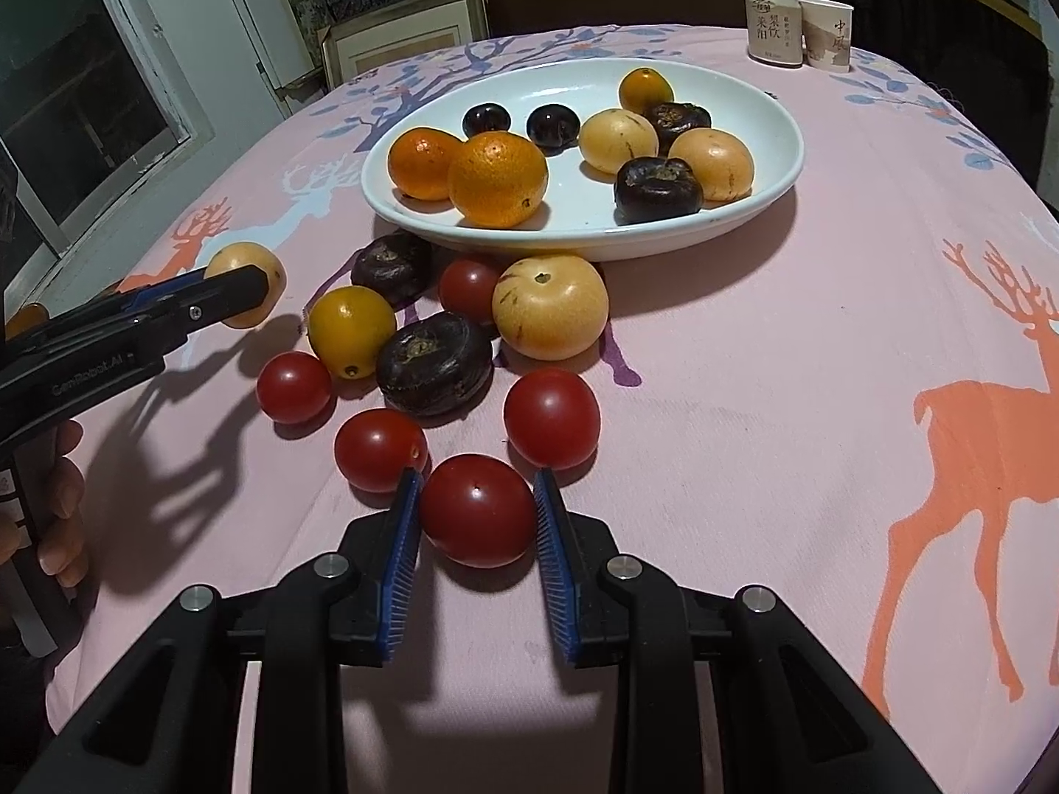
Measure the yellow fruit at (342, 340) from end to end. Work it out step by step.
True span ≈ 3.6 cm
Edge pixels: (328, 370), (368, 288)
Span in pixels = √((368 - 328)² + (370 - 288)²) = 91 px
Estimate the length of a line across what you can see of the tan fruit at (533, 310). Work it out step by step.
True span ≈ 4.0 cm
Edge pixels: (493, 315), (609, 301)
Span in pixels = √((609 - 493)² + (315 - 301)²) = 117 px
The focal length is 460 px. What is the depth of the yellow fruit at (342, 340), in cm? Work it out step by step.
Distance from the camera = focal length · true span / span in pixels = 460 · 3.6 / 91 = 18.2 cm
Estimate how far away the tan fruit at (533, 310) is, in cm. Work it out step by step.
Distance from the camera = focal length · true span / span in pixels = 460 · 4.0 / 117 = 15.7 cm
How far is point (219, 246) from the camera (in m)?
0.323
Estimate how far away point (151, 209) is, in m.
1.027
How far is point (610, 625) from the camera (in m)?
0.065
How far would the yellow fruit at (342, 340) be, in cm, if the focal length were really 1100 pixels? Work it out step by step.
Distance from the camera = focal length · true span / span in pixels = 1100 · 3.6 / 91 = 43.5 cm
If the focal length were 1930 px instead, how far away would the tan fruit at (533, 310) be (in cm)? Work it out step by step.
Distance from the camera = focal length · true span / span in pixels = 1930 · 4.0 / 117 = 66.0 cm
